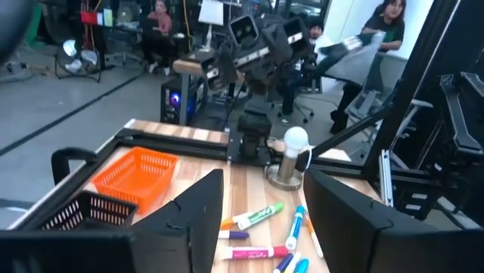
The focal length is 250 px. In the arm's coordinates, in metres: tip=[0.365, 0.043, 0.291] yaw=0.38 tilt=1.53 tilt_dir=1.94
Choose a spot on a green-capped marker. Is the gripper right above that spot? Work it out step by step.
Green-capped marker: pixel (253, 217)
Going straight down, the gripper lands: below the picture
Offset right in the picture: about 0.038 m
Offset up in the picture: about 0.299 m
Picture right, in the arm's axes = (cos(yaw), sin(yaw)) = (cos(0.38), sin(0.38)) = (0.929, 0.371)
Picture up, in the arm's axes = (-sin(yaw), cos(yaw)) = (-0.371, 0.929)
Move = offset right * picture right + offset up * picture up = 0.038 * (0.929, 0.371) + 0.299 * (-0.371, 0.929) = (-0.076, 0.292) m
Target = tip + move = (0.365, 0.043) + (-0.076, 0.292) = (0.289, 0.335) m
Length of the move = sqrt((-0.076)^2 + 0.292^2) = 0.302 m
Lined up (within 0.02 m)? 0.302 >= 0.02, so no
